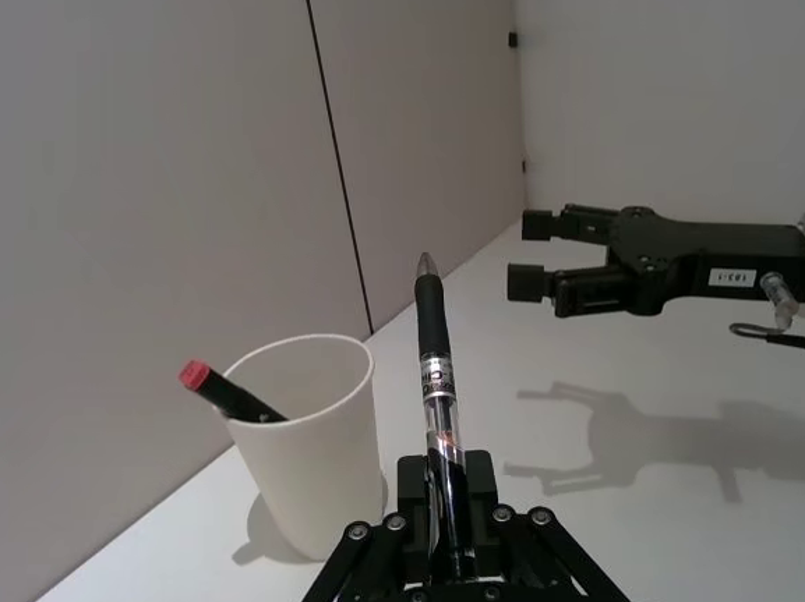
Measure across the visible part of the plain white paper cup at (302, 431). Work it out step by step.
Physical span ≈ 13.5 cm
Edge pixels: (295, 337), (312, 558)
Span in the image = √((312 − 295)² + (558 − 337)²) = 222 px
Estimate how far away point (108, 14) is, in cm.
32.1
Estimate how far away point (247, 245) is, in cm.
42.6
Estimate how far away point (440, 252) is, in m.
0.657
